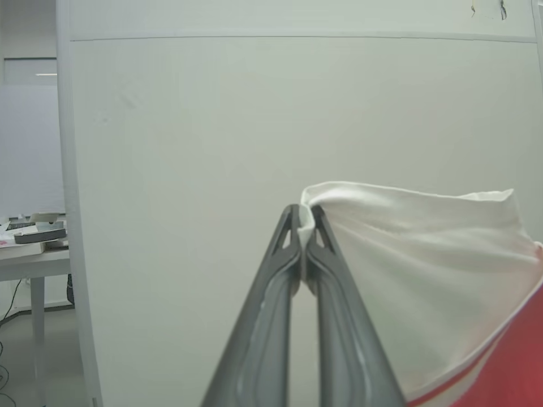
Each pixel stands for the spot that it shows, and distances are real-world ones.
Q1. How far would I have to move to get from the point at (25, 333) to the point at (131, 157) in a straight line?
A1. 2.066 metres

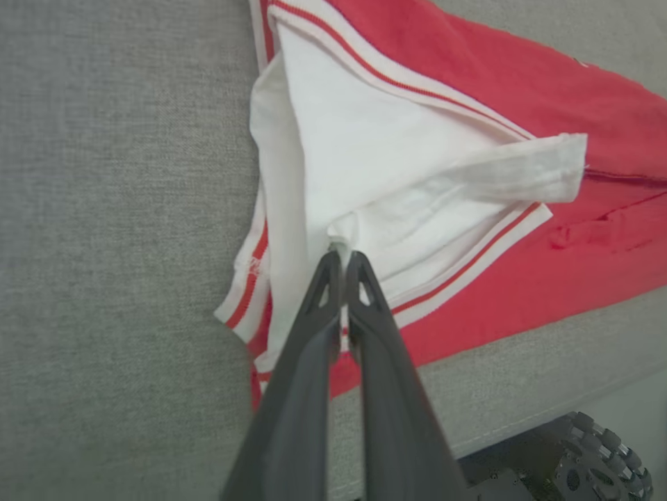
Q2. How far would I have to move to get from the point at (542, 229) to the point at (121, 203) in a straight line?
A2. 0.201 metres

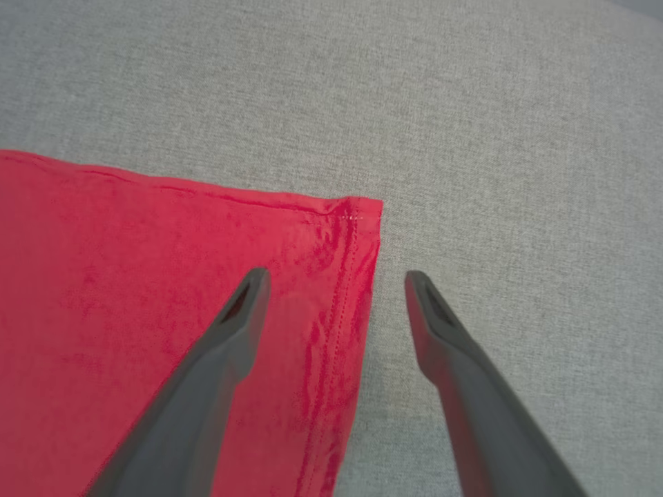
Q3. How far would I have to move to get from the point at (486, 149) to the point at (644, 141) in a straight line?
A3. 0.109 metres

